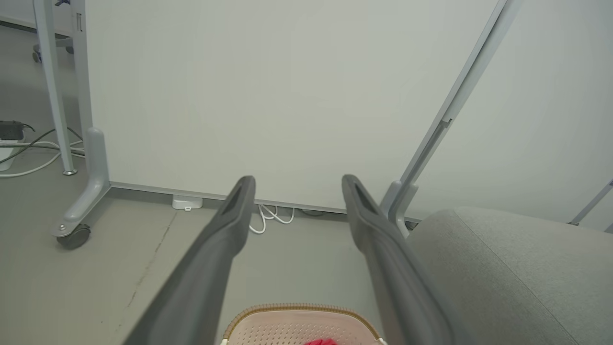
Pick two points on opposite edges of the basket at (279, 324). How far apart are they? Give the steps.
True span: about 25.5 cm
Edges: (229, 324), (370, 324)
Apparent span = 370 - 229 = 141 px
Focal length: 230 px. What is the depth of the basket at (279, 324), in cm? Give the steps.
Depth = focal length * true span / apparent span = 230 * 25.5 / 141 = 41.6 cm
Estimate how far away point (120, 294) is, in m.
0.500
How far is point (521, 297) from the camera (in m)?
0.384
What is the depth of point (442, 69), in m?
0.677
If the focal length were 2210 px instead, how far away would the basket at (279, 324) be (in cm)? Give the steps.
Depth = focal length * true span / apparent span = 2210 * 25.5 / 141 = 399.7 cm
